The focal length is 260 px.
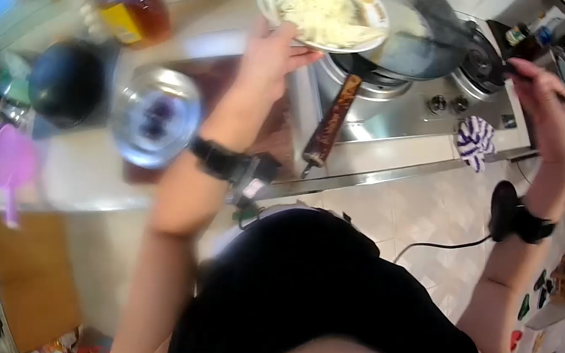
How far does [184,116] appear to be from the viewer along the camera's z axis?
1.693ft

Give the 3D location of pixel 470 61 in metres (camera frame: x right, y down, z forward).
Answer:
(0.596, -0.351, 0.590)

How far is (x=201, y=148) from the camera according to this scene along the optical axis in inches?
10.61

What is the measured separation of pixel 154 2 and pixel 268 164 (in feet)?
1.55

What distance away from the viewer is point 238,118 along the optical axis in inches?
10.52

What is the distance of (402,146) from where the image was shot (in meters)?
0.57

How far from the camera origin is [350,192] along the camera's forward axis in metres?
1.40

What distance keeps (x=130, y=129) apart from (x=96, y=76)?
23.2 centimetres

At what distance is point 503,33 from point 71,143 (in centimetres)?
177.1

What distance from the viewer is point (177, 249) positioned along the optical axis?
254mm

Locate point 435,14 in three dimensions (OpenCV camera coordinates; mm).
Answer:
(384, -399, 463)

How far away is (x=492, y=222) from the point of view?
10.07 inches

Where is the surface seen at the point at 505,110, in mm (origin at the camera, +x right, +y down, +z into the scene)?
(777, -210, 621)

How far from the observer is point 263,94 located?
0.26 metres

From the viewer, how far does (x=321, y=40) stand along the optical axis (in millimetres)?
306
